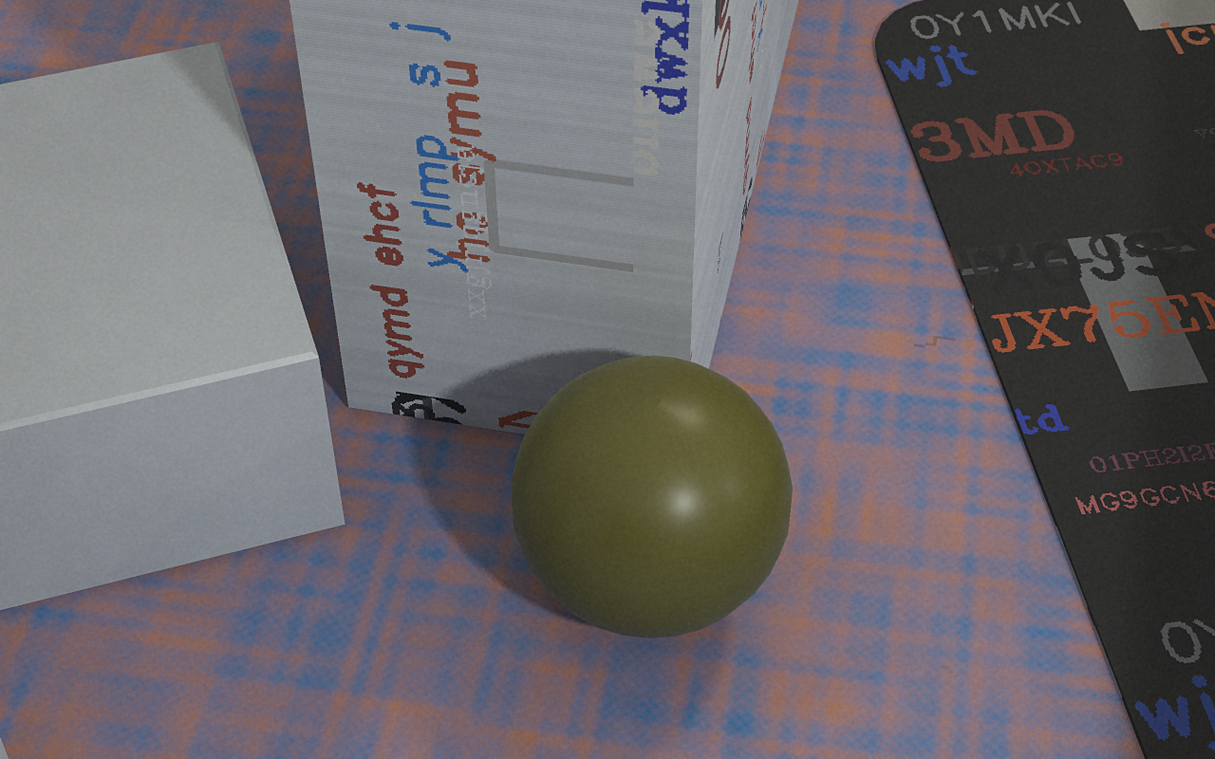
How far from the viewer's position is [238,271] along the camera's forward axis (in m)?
0.32

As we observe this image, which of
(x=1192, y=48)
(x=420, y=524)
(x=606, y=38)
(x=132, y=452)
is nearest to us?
(x=606, y=38)

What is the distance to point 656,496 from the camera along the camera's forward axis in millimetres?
290

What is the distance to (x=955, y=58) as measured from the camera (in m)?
0.42

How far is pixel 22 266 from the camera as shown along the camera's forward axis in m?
0.32

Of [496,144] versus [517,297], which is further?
[517,297]

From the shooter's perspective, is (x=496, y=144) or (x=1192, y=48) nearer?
(x=496, y=144)

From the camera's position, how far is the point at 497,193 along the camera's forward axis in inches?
12.16

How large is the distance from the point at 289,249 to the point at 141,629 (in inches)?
3.48

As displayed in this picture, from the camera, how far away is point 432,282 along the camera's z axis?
32.6cm

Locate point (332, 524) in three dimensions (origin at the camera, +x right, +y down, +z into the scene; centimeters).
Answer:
(-4.5, 2.4, 33.4)

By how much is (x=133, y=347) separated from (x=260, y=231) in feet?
0.10

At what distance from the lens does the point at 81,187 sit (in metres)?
0.33

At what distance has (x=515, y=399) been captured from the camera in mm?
342

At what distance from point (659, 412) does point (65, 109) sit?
12.2 centimetres

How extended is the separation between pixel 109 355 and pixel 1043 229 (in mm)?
175

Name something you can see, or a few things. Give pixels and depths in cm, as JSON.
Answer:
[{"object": "ball", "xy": [651, 496], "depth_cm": 29.0}]

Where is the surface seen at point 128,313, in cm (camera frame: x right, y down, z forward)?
(-7.3, -1.0, 31.2)
